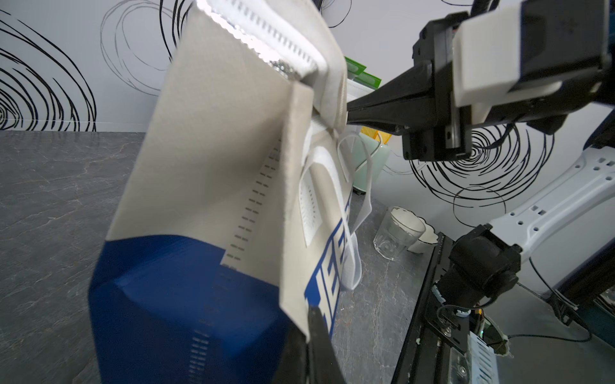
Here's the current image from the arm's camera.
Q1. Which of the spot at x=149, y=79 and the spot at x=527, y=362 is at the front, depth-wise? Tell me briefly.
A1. Looks like the spot at x=527, y=362.

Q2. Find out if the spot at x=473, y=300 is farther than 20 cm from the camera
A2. Yes.

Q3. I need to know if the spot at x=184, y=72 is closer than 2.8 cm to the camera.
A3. No.

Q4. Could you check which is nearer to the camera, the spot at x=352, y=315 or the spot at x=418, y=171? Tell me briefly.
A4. The spot at x=352, y=315 is closest.

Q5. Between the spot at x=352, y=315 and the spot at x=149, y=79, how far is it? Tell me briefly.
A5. 68.7 cm

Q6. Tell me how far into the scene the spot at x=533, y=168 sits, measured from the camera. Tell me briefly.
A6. It's about 54.5 cm away.

